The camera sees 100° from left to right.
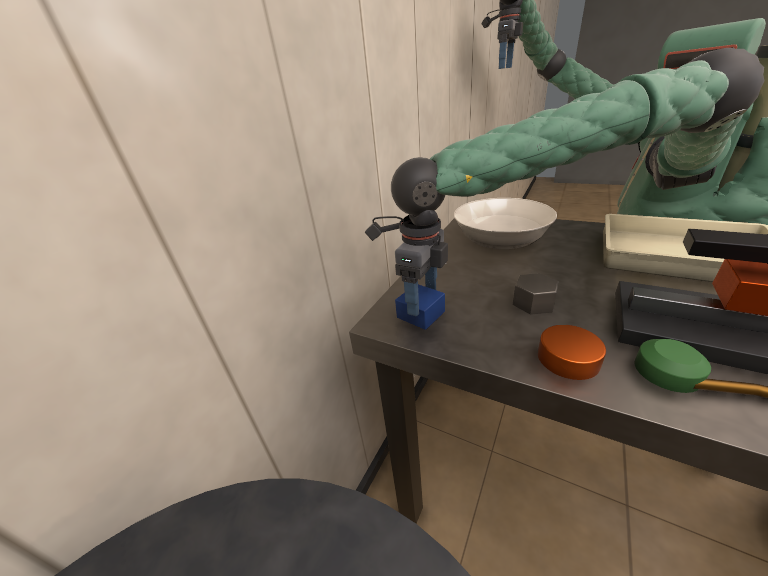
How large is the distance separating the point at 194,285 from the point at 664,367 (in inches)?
26.68

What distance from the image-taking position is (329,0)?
1.977 feet

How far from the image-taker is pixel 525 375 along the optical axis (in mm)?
503

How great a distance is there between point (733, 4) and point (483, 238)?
383.3 cm

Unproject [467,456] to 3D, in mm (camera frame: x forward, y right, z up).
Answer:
(1212, 312, -629)

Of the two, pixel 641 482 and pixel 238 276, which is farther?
pixel 641 482

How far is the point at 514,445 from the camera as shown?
123.0 cm

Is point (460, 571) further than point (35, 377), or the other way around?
point (35, 377)

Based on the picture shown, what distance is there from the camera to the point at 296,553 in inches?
12.15

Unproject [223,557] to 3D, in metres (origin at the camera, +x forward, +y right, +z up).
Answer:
(0.312, -0.154, -0.259)

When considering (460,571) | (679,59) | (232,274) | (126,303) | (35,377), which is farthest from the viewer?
(679,59)

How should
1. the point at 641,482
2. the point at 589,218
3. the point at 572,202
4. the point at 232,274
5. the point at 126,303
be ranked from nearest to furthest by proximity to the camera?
1. the point at 126,303
2. the point at 232,274
3. the point at 641,482
4. the point at 589,218
5. the point at 572,202

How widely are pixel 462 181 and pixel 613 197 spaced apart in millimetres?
3680

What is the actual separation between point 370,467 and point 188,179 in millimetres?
1092

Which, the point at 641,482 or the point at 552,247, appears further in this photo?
the point at 641,482

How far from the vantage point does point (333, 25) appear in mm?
623

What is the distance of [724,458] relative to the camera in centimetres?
39.8

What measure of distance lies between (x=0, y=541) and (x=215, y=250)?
388 millimetres

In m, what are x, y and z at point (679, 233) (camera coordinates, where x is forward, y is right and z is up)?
(0.812, 0.739, 0.136)

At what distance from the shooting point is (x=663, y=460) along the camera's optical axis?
1.132 m

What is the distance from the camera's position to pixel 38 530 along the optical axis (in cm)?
36.9

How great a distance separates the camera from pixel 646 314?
1.801ft

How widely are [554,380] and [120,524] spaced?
648 mm
